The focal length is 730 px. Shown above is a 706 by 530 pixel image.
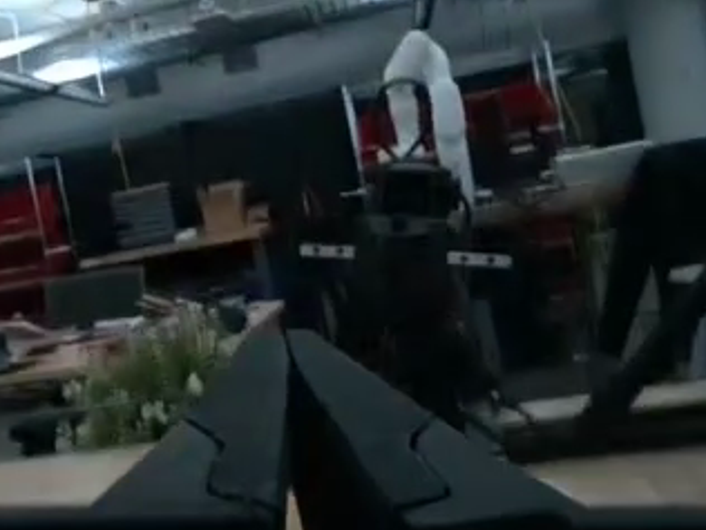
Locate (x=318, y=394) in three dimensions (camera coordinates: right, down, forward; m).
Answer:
(-0.004, 0.015, 0.085)

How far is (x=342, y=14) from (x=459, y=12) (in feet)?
2.64

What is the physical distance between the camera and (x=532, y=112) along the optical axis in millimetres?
5167

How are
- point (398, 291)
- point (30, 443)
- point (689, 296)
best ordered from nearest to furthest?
point (398, 291) < point (689, 296) < point (30, 443)

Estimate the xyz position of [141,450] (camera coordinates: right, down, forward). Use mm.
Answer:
(-157, 139, 525)

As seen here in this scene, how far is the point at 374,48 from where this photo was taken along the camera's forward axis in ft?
17.30

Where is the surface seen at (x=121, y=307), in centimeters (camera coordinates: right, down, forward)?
(-101.4, 18.9, 307.0)

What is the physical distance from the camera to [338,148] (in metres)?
5.25

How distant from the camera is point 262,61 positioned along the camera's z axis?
5.22 metres

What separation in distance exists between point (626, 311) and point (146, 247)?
3411 mm

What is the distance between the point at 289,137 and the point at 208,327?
15.439 ft

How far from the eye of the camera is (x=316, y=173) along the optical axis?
17.172 feet

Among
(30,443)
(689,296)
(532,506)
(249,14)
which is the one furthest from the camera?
(249,14)

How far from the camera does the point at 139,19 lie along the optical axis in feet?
16.02

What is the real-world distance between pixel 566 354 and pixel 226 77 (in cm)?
315.8

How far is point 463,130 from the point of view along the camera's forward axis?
272.1 cm

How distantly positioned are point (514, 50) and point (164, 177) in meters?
2.60

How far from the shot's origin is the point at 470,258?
63.1cm

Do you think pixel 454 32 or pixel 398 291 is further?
pixel 454 32

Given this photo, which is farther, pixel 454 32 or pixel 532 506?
pixel 454 32

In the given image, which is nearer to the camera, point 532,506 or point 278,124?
point 532,506

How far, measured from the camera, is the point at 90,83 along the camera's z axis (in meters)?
5.10

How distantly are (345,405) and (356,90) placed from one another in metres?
5.33
